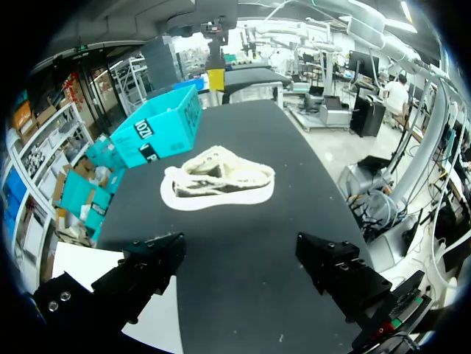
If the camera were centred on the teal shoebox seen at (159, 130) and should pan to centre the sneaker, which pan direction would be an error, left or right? left
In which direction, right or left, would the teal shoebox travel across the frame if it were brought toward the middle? right
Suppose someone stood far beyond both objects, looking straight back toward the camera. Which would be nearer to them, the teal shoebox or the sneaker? the teal shoebox
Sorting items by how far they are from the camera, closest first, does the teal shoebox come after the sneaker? yes
